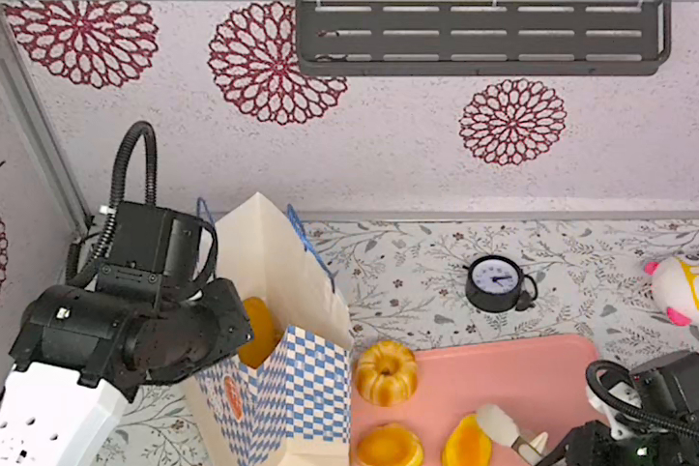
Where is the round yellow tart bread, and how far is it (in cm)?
(391, 451), 90.7 cm
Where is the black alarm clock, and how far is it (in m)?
(495, 283), 1.115 m
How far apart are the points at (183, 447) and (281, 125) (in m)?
0.52
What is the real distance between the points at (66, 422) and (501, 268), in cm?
79.5
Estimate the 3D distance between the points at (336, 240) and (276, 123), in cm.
21.5
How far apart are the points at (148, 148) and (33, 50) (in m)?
0.55
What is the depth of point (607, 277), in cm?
116.2
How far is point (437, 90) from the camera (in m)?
1.10
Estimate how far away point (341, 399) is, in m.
0.80
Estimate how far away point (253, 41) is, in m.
1.03
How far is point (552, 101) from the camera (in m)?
1.12
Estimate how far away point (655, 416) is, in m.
0.64
